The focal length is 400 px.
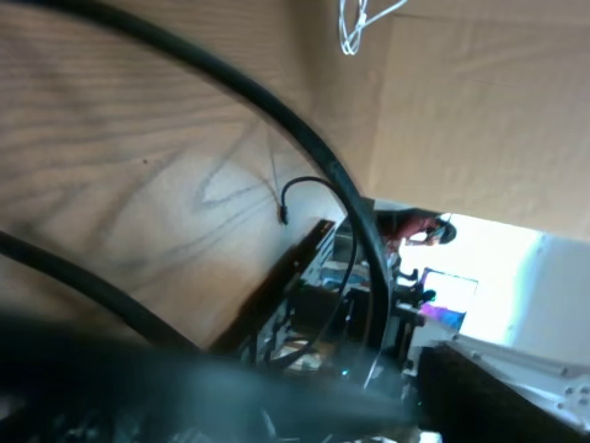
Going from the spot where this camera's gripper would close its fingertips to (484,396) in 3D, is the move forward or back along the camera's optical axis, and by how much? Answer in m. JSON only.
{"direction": "back", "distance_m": 0.021}

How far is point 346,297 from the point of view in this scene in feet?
1.556

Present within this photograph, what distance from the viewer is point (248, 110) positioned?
34.0cm

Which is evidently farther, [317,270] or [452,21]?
[452,21]

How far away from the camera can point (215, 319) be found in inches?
14.55

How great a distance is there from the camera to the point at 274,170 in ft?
1.386

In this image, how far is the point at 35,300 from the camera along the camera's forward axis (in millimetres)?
182

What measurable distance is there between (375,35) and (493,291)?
3221mm

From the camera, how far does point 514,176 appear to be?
85.9cm

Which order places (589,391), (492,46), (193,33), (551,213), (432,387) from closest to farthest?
(432,387) < (193,33) < (589,391) < (492,46) < (551,213)

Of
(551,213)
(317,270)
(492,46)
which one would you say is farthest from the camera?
(551,213)

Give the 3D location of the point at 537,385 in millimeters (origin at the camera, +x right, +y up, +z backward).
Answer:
(244, -165, -404)

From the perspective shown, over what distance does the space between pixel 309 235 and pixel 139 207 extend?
39.2 cm

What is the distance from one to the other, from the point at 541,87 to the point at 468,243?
8.821ft

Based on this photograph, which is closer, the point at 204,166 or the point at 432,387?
the point at 432,387

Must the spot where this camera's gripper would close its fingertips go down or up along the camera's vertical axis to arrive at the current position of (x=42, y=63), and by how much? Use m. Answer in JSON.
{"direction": "up", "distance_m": 0.099}

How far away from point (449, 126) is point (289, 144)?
552 millimetres

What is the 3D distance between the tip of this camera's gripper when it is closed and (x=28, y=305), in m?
0.147

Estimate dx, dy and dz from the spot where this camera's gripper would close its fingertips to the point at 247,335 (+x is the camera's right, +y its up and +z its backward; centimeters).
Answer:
(-4.5, -8.2, -31.0)

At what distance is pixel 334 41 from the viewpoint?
0.511 metres

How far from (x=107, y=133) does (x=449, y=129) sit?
808mm

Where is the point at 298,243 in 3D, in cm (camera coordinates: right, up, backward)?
(0.4, -3.0, -56.2)

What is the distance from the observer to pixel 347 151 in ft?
2.326

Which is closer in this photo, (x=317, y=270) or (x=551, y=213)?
(x=317, y=270)

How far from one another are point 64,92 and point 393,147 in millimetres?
829

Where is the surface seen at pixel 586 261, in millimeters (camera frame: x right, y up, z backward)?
(2220, -304, -3076)

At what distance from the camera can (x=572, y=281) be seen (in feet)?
10.392
